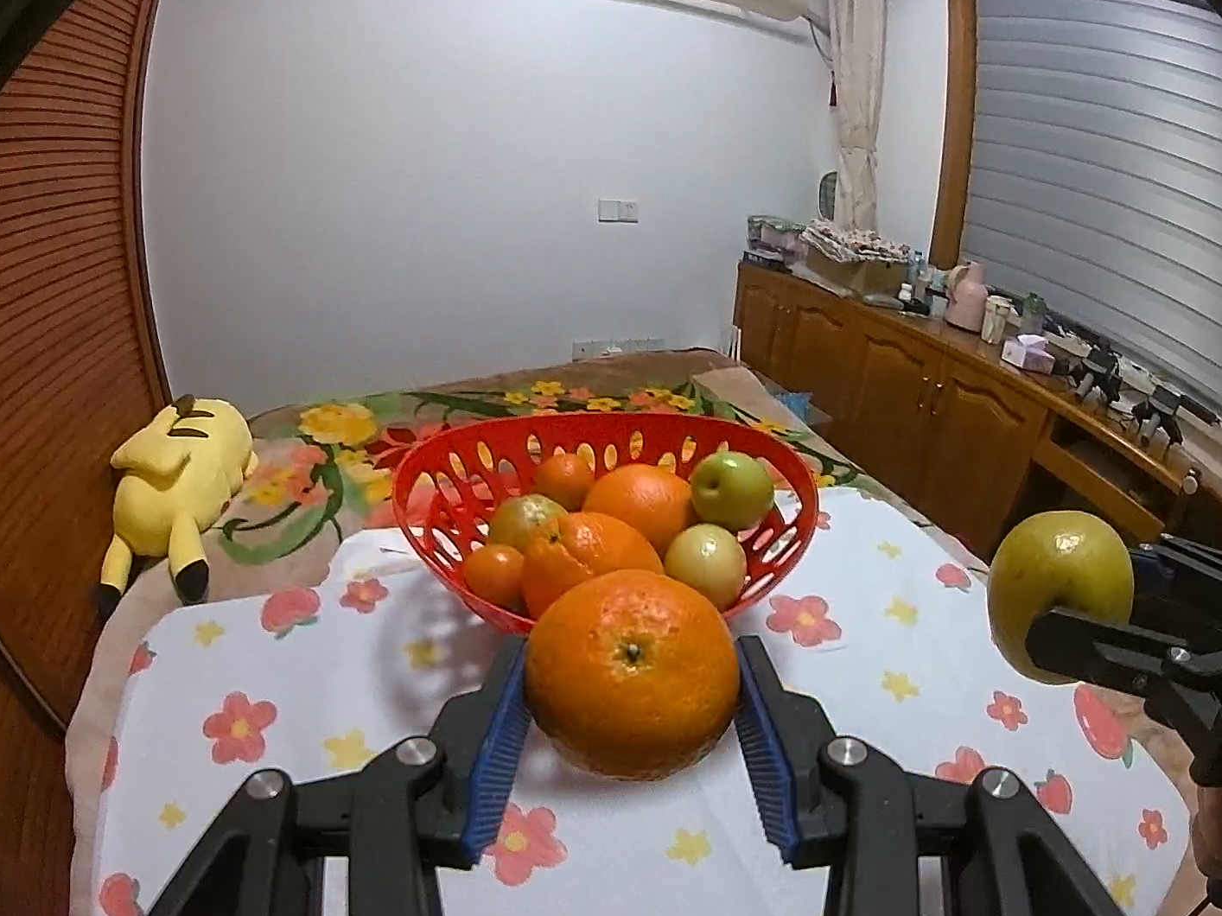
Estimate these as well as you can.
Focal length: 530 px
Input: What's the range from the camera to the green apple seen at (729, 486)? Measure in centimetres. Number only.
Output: 30.7
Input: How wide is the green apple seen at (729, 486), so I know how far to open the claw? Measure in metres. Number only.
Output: 0.052
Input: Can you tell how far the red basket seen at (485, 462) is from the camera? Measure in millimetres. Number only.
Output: 379
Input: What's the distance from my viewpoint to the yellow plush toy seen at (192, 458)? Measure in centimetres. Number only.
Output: 67.3
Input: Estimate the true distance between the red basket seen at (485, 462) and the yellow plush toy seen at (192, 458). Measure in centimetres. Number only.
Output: 72.3
